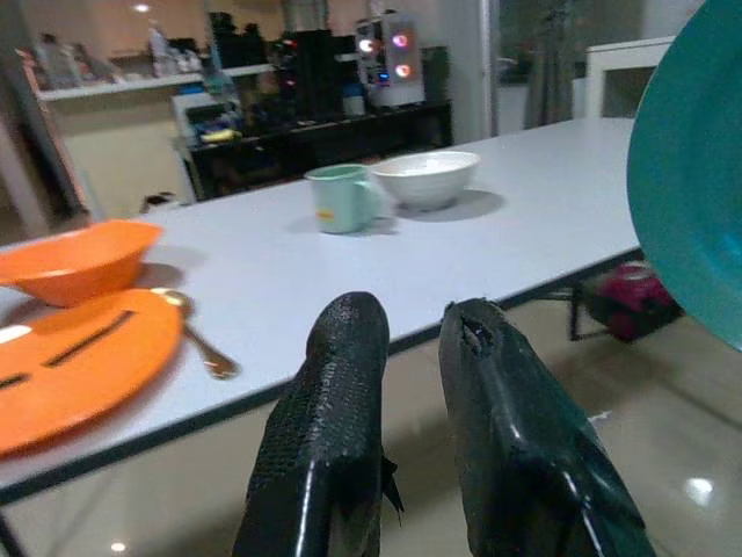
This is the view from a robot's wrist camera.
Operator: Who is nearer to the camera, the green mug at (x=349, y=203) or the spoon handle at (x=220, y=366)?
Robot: Between the green mug at (x=349, y=203) and the spoon handle at (x=220, y=366), the one closer to the camera is the spoon handle.
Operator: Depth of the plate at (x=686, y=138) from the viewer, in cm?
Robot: In camera coordinates, the plate at (x=686, y=138) has a depth of 25.1 cm.
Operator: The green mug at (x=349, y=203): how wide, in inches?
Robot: To grasp the green mug at (x=349, y=203), the gripper must open about 3.2 in.
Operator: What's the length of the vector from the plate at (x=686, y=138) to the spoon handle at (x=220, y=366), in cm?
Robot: From the plate at (x=686, y=138) to the spoon handle at (x=220, y=366) it is 32.9 cm.
